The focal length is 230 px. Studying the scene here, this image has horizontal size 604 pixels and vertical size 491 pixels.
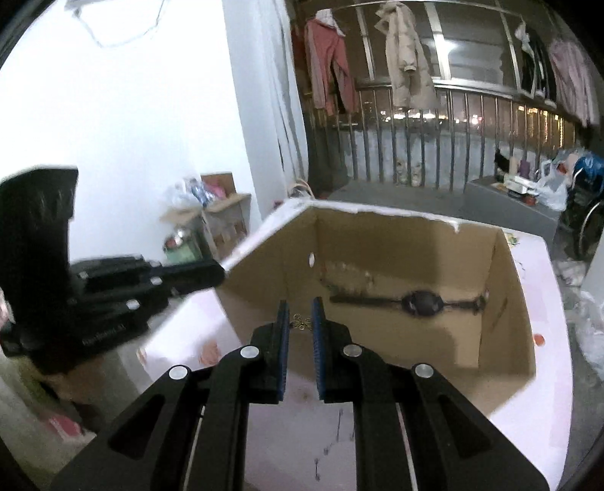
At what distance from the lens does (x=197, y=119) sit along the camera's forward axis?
4.112 ft

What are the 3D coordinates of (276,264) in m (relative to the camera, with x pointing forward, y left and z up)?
(0.318, 0.035, -0.026)

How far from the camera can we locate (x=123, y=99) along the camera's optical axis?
0.90 meters

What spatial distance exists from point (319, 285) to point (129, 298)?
30.0cm

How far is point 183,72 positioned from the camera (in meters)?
1.08

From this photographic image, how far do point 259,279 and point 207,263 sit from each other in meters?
0.15

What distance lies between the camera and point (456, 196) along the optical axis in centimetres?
177.5

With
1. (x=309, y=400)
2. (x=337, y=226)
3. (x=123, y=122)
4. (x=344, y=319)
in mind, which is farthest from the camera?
(x=123, y=122)

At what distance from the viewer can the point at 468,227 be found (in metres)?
0.25

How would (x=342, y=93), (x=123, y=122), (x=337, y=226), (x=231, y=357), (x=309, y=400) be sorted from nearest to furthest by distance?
(x=231, y=357)
(x=309, y=400)
(x=337, y=226)
(x=123, y=122)
(x=342, y=93)

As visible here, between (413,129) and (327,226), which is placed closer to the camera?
(327,226)

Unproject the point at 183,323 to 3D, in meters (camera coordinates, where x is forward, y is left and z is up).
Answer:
(0.344, 0.200, -0.131)

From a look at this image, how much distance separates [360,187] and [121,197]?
205.4 cm

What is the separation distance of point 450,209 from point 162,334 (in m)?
1.98

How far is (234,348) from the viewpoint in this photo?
0.29m

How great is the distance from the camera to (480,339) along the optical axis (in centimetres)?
21.6

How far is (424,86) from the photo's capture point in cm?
122.2

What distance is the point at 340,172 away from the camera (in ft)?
7.76

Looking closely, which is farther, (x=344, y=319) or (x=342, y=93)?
(x=342, y=93)

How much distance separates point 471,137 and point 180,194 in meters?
2.37

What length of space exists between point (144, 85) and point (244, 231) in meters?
1.26

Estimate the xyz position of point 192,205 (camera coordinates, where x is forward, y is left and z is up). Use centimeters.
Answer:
(125.0, 64.0, 23.5)

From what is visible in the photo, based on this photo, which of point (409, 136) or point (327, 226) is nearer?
point (327, 226)
